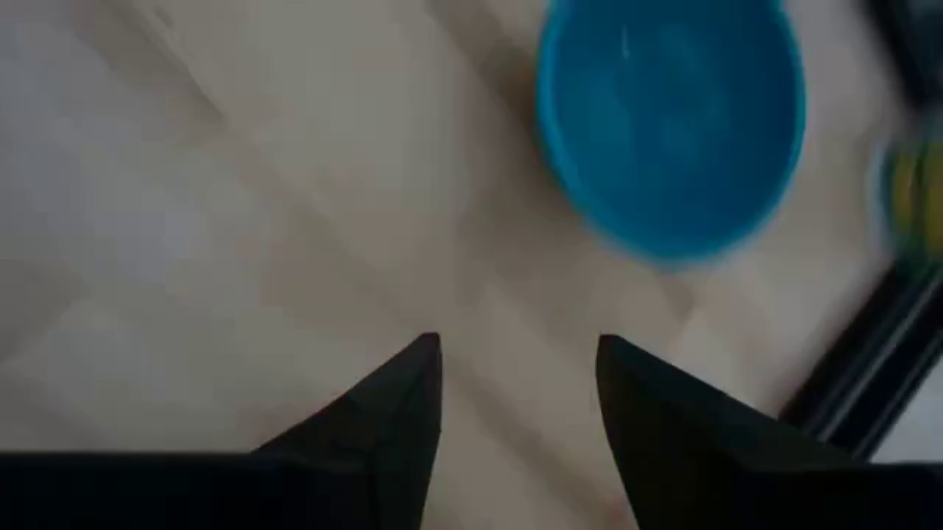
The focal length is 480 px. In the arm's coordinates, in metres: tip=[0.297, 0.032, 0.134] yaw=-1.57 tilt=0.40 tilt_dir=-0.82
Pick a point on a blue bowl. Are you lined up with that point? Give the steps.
Blue bowl: at (671, 124)
Spot straight below the gripper: (411, 276)
Offset right in the image ≈ 0.148 m
Offset up in the image ≈ 0.085 m
Image right, in the arm's axes = (cos(yaw), sin(yaw)) = (cos(-1.57), sin(-1.57)) = (0.001, -1.000)
Image up, in the arm's axes = (-sin(yaw), cos(yaw)) = (1.000, 0.001)
Move = offset right · image right + offset up · image up = 0.148 · (0.001, -1.000) + 0.085 · (1.000, 0.001) = (0.085, -0.148) m
Target = tip + move = (0.297, 0.032) + (0.085, -0.148) = (0.382, -0.116) m
Length of the move = √(0.085² + (-0.148)²) = 0.171 m
Lined up (within 0.02 m)? 0.171 ≥ 0.02, so no
